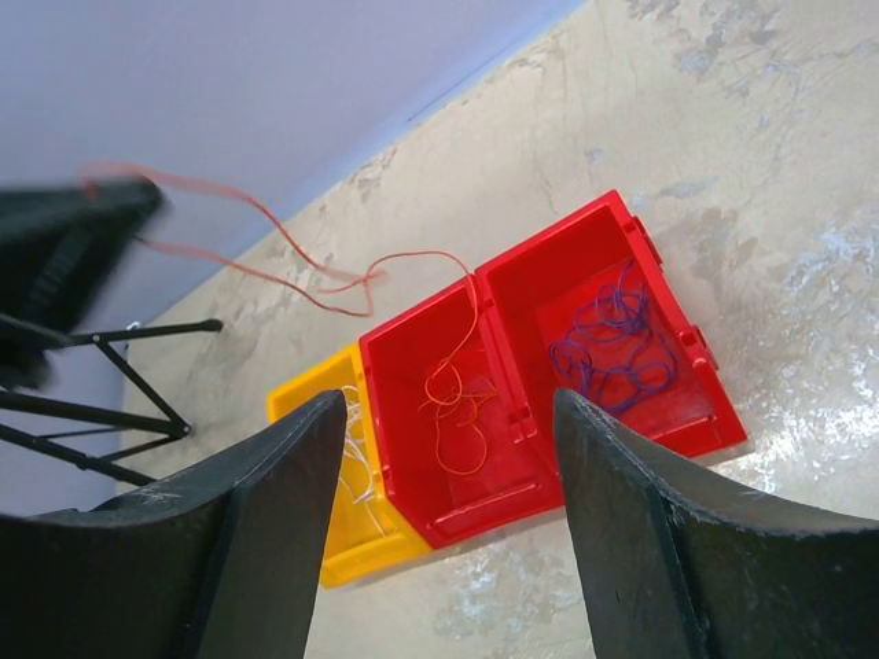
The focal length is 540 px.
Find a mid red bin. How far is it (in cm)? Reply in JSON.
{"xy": [449, 507], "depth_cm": 44.6}
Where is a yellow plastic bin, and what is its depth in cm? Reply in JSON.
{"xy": [359, 555], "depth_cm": 44.3}
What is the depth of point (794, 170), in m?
0.385
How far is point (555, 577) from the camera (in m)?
0.394
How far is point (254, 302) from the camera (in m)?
0.708
